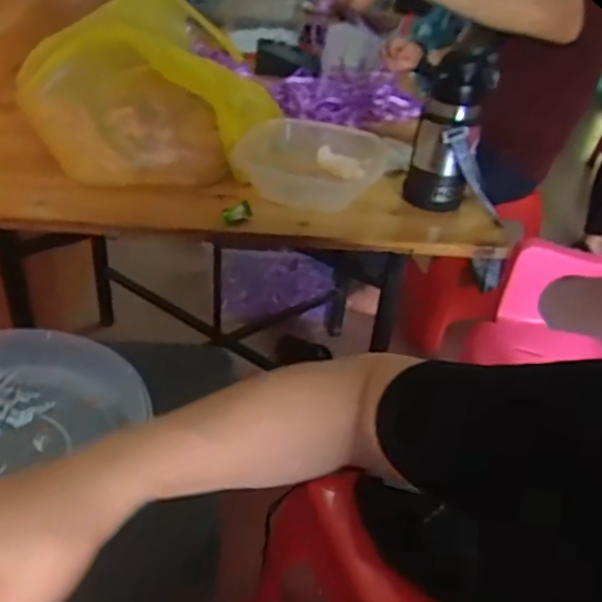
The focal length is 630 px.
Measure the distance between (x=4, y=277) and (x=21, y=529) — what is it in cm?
97.3

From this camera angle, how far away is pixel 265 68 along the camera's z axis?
4.791 feet

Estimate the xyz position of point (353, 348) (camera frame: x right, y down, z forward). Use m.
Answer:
(0.164, 0.149, 1.965)

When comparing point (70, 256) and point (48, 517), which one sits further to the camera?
point (70, 256)

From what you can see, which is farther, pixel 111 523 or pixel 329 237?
pixel 329 237

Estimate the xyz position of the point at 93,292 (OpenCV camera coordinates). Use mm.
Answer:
(-592, -23, 1791)

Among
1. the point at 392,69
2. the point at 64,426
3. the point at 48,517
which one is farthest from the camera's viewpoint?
the point at 392,69

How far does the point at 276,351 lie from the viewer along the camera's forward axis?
1900 millimetres

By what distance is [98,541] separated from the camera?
305mm

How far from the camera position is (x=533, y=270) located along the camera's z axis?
1.415 m

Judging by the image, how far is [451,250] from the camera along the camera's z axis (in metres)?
0.889

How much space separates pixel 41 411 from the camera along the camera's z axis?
20.85 inches

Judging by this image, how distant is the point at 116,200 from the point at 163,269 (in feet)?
3.384

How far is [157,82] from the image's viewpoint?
34.42 inches

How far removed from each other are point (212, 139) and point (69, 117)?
0.199 m

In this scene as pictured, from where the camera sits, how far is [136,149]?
897 mm

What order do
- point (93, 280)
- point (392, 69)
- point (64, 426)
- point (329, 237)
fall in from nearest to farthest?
1. point (64, 426)
2. point (329, 237)
3. point (392, 69)
4. point (93, 280)

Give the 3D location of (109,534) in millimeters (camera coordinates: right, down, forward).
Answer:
(-95, 116, 311)

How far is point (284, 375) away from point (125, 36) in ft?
2.076

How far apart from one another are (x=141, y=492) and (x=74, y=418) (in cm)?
22.4

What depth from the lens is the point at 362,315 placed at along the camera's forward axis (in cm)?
208.0

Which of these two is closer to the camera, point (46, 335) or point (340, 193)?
point (46, 335)

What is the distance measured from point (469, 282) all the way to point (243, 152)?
2.910 feet
